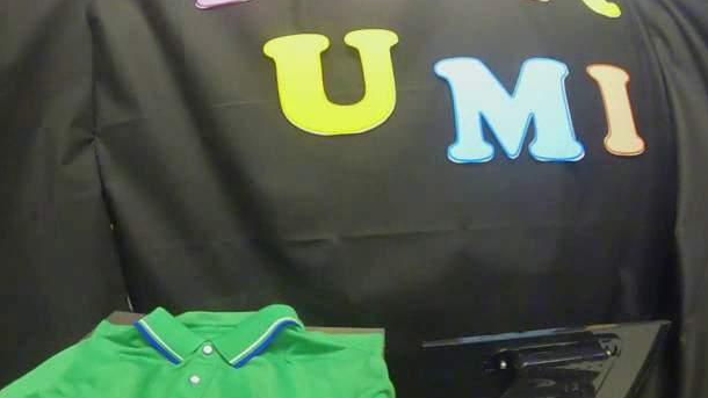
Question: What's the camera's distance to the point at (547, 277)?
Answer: 89 cm from the camera.

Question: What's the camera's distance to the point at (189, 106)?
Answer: 83 cm from the camera.

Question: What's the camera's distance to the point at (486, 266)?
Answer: 90 cm from the camera.

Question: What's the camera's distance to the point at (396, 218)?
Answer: 91 cm from the camera.

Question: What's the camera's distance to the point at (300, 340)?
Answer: 33 cm from the camera.

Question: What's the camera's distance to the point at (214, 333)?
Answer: 38 cm from the camera.

